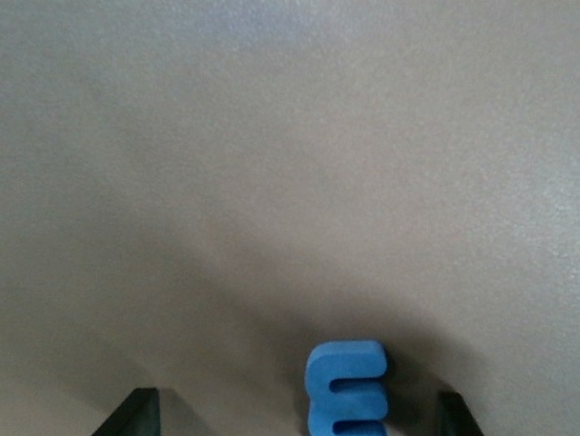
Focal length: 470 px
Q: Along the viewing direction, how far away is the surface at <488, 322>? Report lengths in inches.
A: 5.2 inches
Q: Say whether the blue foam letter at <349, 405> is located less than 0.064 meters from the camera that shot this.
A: no
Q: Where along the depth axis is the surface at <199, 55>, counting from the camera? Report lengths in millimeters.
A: 130 millimeters
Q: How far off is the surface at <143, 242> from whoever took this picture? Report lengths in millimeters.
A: 141 millimeters
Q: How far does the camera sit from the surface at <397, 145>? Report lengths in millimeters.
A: 126 millimeters
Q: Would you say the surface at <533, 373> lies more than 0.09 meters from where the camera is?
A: yes
